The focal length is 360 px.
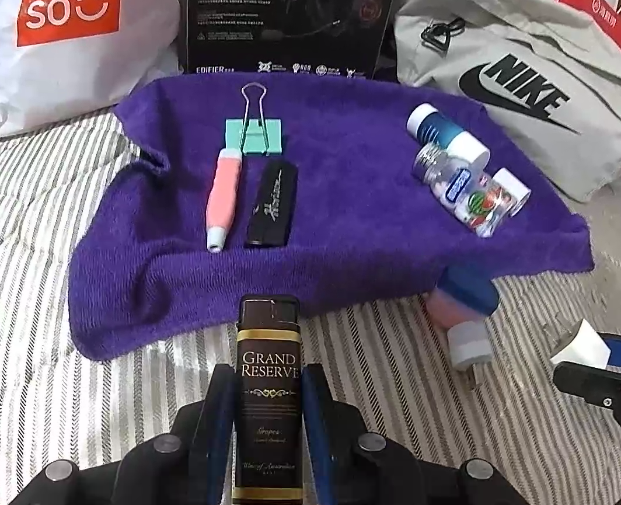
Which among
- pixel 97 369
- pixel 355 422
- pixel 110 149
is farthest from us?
pixel 110 149

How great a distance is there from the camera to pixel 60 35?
0.19 metres

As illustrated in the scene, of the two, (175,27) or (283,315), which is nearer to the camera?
(283,315)

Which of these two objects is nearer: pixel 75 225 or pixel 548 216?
pixel 75 225

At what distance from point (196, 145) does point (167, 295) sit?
0.14 meters

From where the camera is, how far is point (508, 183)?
26.6 cm

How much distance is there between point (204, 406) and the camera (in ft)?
0.29

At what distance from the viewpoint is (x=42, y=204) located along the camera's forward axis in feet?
0.67

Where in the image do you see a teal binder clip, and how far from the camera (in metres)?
(254,135), 0.254 metres

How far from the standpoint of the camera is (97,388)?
0.14 m

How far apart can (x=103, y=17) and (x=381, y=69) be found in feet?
1.13

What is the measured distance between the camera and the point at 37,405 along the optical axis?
12.3 cm

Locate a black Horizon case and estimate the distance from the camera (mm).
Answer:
(273, 205), 210 mm

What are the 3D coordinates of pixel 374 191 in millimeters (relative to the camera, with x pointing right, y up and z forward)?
(47, 44, 255)

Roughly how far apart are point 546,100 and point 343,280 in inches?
12.91

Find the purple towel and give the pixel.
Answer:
(355, 240)

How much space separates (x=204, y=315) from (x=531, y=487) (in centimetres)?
20.4

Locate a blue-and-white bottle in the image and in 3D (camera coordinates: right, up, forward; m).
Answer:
(445, 135), at (0.119, 0.102, 0.286)

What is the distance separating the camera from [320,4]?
0.997 ft

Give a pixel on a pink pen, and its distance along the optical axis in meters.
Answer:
[222, 190], 0.212 meters

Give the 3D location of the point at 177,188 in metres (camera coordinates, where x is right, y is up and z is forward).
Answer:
(-0.084, 0.042, 0.216)

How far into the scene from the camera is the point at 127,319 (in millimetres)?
141
